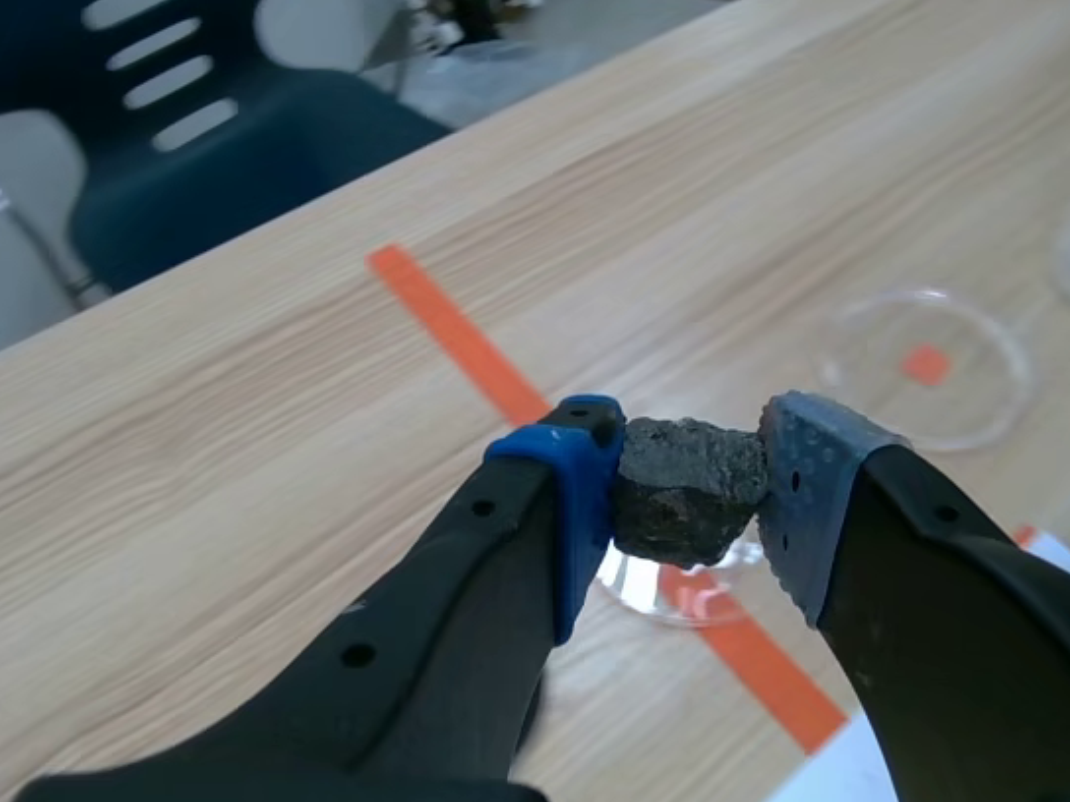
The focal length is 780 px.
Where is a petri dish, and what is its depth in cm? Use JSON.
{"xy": [915, 358], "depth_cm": 36.5}
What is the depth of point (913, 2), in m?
0.549
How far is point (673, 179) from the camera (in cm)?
44.6
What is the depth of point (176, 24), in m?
0.876
